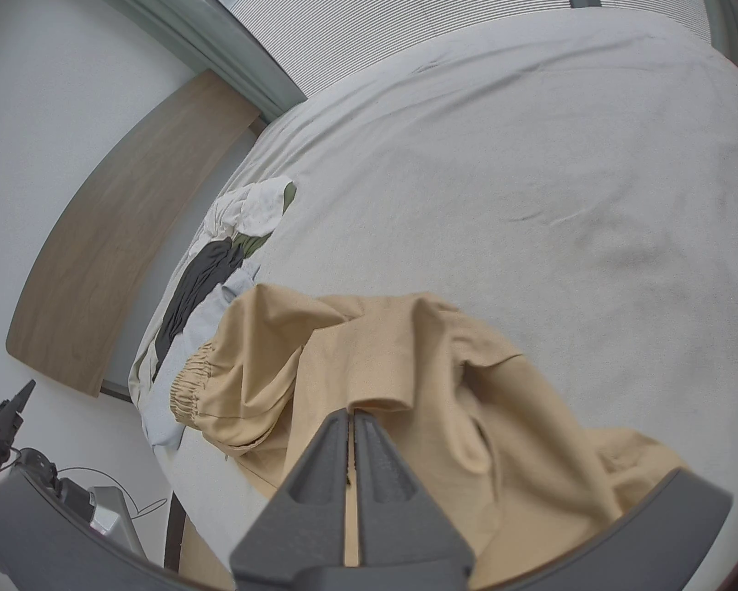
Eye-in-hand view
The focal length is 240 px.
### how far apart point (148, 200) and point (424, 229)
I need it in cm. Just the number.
100.9

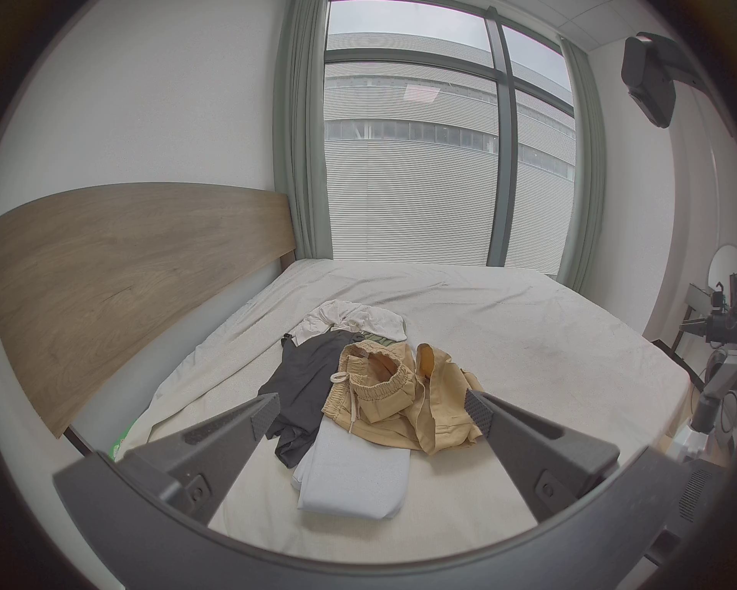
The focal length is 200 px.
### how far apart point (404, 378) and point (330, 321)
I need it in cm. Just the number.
31.5

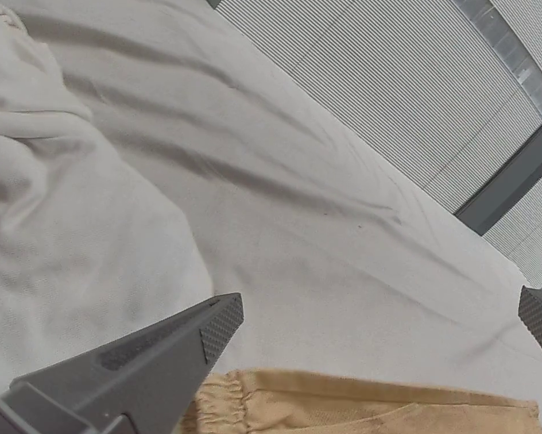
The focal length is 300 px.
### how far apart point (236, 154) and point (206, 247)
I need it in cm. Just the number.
14.2

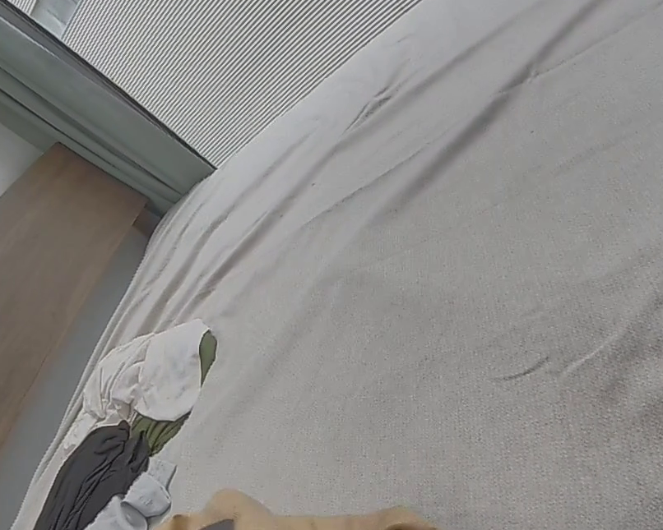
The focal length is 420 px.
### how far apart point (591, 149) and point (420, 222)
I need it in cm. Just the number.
15.9

